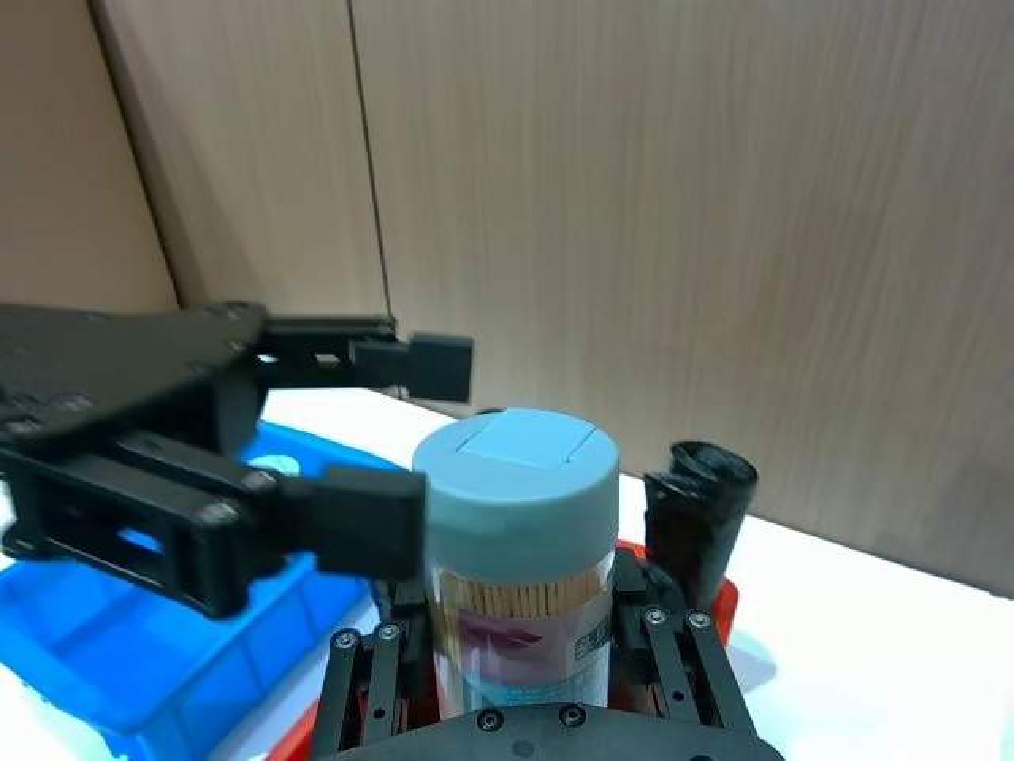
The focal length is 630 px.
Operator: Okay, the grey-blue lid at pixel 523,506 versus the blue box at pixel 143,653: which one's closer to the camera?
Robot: the grey-blue lid
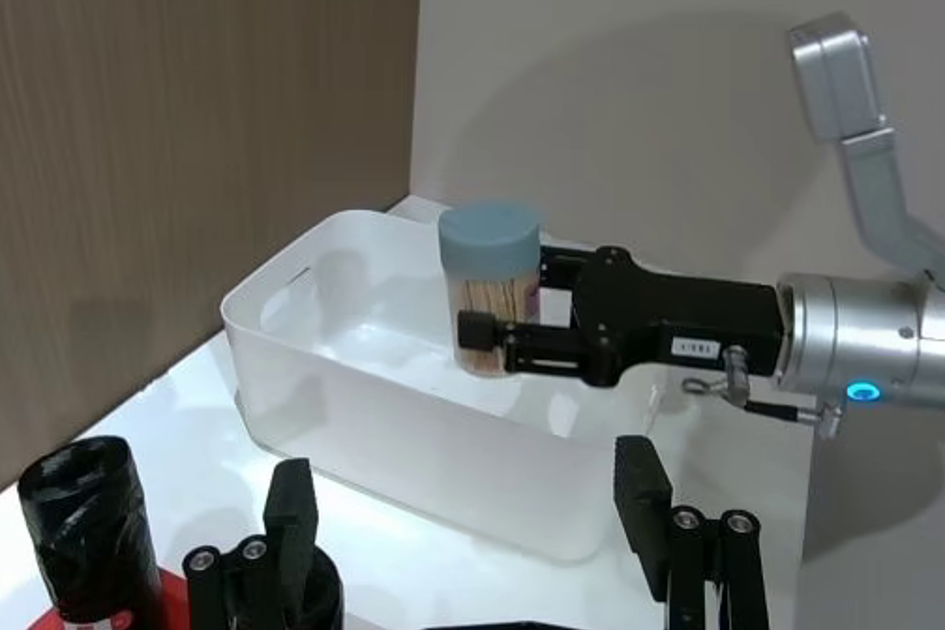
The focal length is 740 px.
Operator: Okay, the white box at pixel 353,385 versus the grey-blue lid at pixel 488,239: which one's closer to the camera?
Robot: the grey-blue lid
